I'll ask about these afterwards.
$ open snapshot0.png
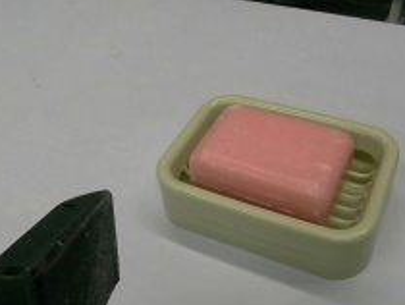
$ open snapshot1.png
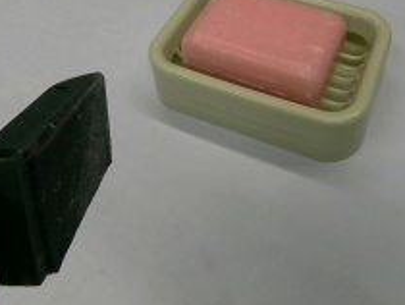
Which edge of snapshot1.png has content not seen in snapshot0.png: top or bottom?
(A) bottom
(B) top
(A) bottom
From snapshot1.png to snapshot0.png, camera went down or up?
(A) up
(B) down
(A) up
